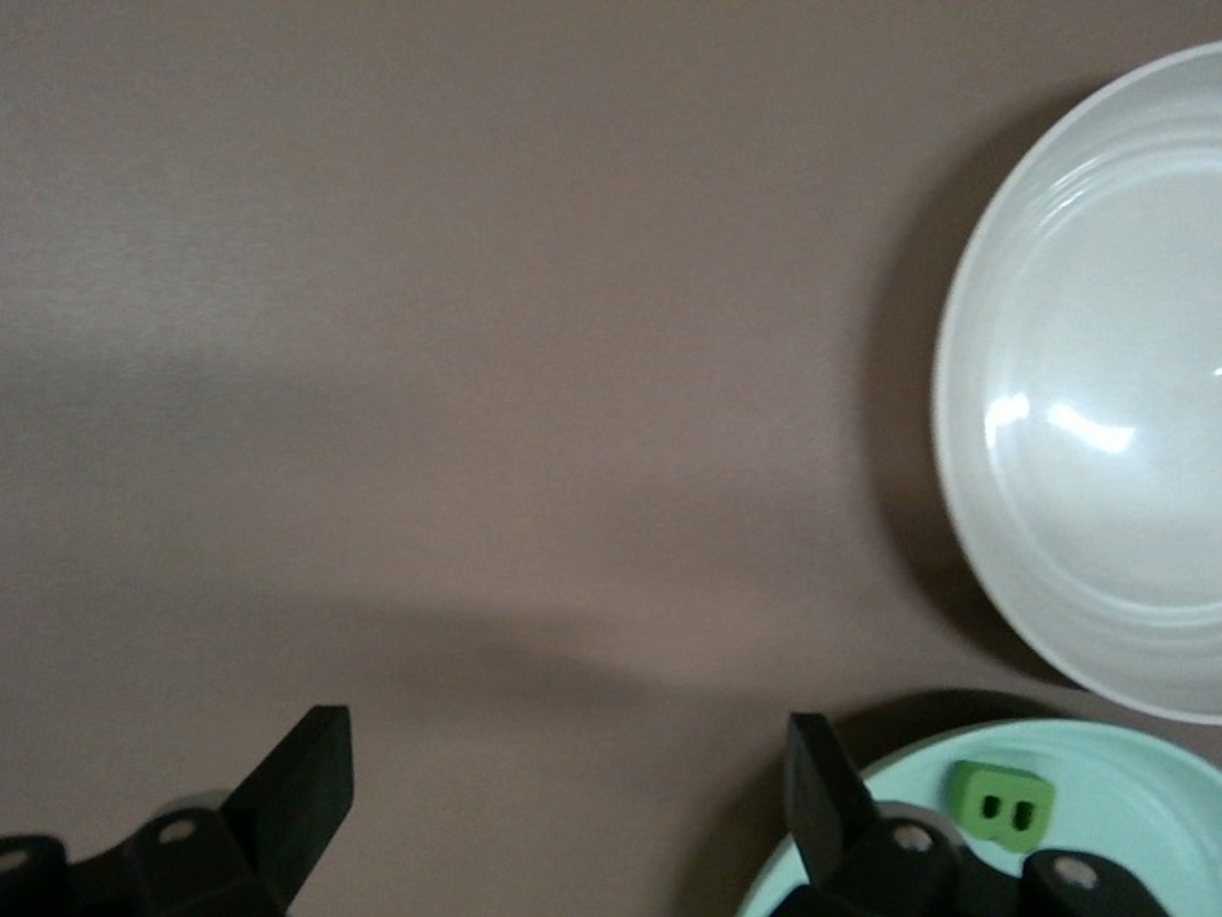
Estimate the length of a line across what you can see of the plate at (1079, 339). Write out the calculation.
Actual size ≈ 17.5 cm
Edges: (1077, 107), (1077, 681)
Size in the image = 681 - 107 = 574 px
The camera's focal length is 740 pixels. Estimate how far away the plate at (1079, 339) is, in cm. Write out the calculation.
Depth = focal length × actual size / size in the image = 740 × 17.5 / 574 = 22.6 cm
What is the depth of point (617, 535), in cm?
23.0
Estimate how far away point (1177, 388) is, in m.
0.246
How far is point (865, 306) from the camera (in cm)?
23.5
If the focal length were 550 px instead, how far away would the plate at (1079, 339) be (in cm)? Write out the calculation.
Depth = focal length × actual size / size in the image = 550 × 17.5 / 574 = 16.8 cm
